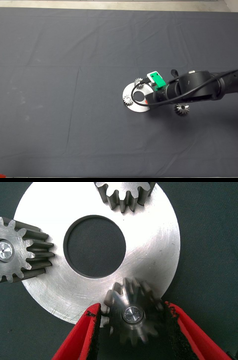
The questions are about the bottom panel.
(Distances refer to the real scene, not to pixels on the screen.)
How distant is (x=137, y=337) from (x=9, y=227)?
0.105m

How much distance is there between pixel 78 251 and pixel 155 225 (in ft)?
0.220

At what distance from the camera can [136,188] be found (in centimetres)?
8.4

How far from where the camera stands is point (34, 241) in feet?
0.300

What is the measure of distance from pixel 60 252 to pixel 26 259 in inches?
1.12

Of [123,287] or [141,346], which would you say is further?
[141,346]

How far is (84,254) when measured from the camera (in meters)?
0.123

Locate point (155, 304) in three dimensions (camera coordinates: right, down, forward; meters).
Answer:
(0.021, 0.023, 0.089)

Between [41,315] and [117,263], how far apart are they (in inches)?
3.35

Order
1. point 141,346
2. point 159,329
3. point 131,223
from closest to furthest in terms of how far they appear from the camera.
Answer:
point 159,329 < point 131,223 < point 141,346

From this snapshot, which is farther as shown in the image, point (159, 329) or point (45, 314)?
point (45, 314)

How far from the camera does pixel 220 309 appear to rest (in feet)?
0.422

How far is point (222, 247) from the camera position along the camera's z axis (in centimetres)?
12.1

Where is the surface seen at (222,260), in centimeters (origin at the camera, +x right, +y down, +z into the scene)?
(8.8, -0.8, 12.3)

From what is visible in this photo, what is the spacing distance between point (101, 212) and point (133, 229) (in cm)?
2.9

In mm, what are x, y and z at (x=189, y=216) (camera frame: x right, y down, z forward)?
(57, -44, 118)

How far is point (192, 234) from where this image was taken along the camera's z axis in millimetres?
120

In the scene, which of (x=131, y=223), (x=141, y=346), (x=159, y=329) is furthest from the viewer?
(x=141, y=346)

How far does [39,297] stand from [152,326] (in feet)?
0.318

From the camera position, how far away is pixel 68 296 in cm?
12.1

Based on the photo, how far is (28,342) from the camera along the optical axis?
0.135m

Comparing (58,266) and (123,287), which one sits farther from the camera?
(58,266)

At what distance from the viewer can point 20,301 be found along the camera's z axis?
0.129 m
